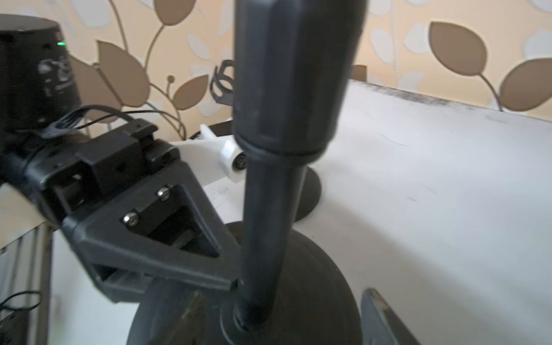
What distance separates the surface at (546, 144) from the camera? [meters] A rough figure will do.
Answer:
Depth: 0.34 m.
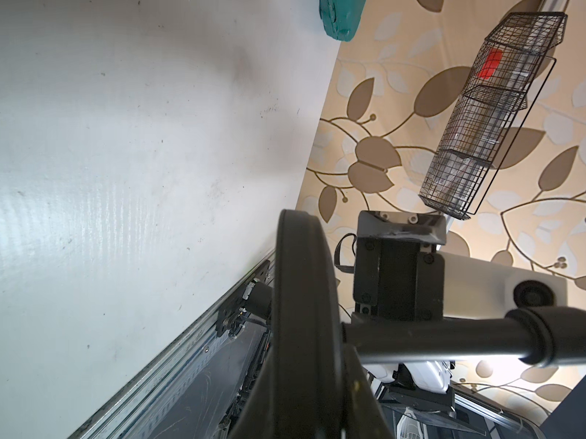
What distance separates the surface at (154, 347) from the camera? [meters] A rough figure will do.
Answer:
Depth: 0.31 m.
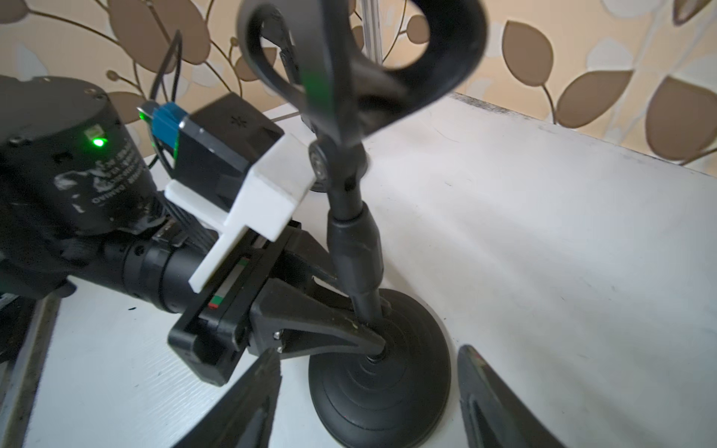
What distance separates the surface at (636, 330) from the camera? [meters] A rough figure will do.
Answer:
Depth: 0.20 m.
